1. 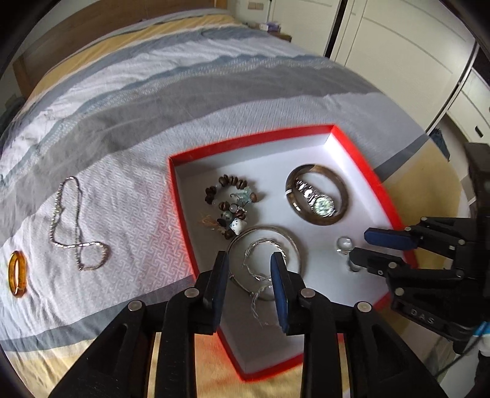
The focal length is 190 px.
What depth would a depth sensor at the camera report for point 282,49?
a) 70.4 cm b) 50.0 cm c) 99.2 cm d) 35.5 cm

b

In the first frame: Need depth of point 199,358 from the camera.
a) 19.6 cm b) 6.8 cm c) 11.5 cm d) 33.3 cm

c

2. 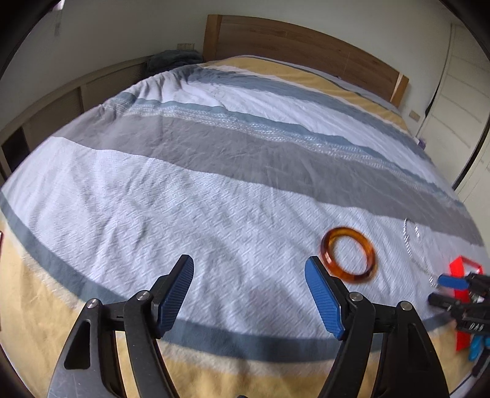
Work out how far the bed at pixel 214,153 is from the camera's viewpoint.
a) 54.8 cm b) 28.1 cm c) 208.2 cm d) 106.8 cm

b

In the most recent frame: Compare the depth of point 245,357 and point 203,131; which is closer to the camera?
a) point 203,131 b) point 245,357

b

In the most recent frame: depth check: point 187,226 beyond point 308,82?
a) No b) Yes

a

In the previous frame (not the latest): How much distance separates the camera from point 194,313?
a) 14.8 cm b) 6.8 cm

b

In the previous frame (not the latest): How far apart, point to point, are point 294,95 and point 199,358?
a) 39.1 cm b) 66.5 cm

a

